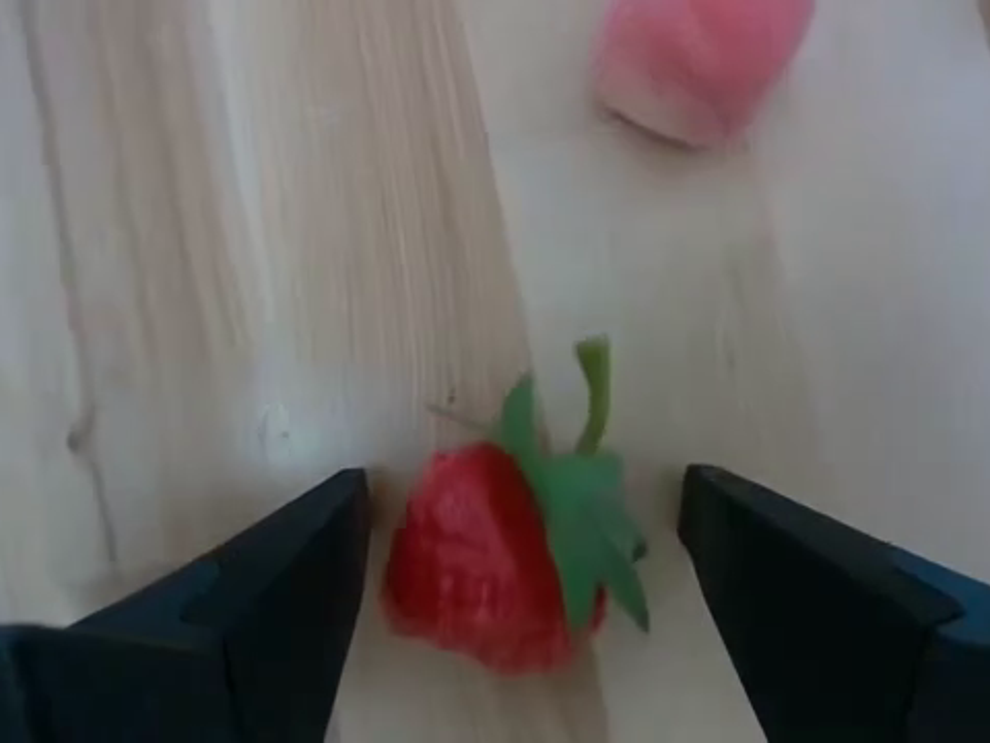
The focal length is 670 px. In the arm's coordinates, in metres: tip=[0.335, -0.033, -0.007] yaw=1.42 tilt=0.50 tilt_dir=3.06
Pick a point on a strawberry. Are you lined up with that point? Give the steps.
Strawberry: at (518, 535)
Going straight down, the gripper lands at: (524, 495)
Error right in the picture ~ -0.001 m
Error up in the picture ~ -0.006 m
Picture right, in the arm's axes = (cos(yaw), sin(yaw)) = (cos(1.42), sin(1.42)) = (0.150, 0.989)
Picture up, in the arm's axes = (-sin(yaw), cos(yaw)) = (-0.989, 0.150)
Move = error right * picture right + error up * picture up = -0.001 * (0.150, 0.989) + (-0.006) * (-0.989, 0.150) = (0.006, -0.002) m
New position = tip + move = (0.335, -0.033) + (0.006, -0.002) = (0.341, -0.035) m
Length of the move = sqrt(0.006**2 + (-0.002)**2) = 0.006 m
Lined up (within 0.02 m)? 0.006 < 0.02, so yes
